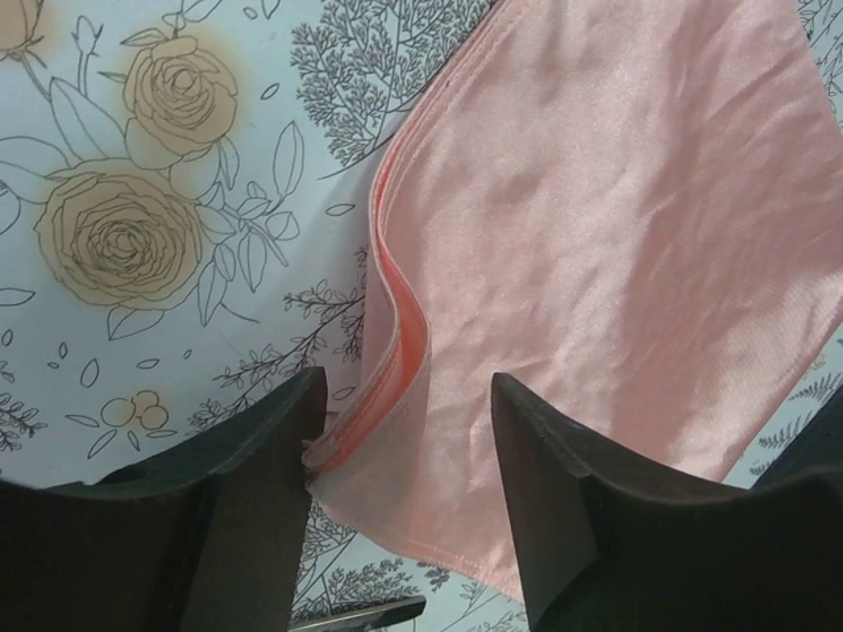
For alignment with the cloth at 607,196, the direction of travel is right.
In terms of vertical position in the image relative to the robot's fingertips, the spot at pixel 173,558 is further down.
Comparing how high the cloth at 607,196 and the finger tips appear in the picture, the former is higher.
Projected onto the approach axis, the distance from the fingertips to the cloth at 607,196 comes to 7 centimetres.
